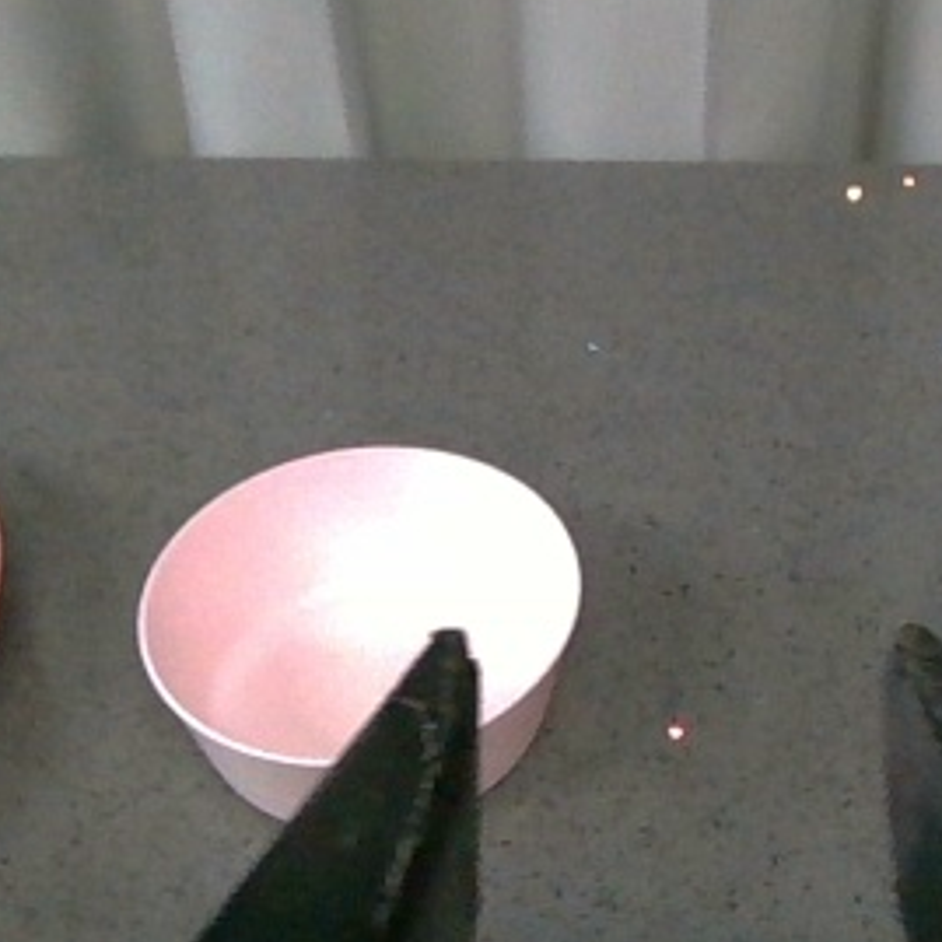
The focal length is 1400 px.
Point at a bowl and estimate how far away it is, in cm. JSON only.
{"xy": [306, 583], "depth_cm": 43.8}
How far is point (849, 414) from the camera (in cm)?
53.2
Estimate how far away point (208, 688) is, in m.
0.400
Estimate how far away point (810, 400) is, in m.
0.542
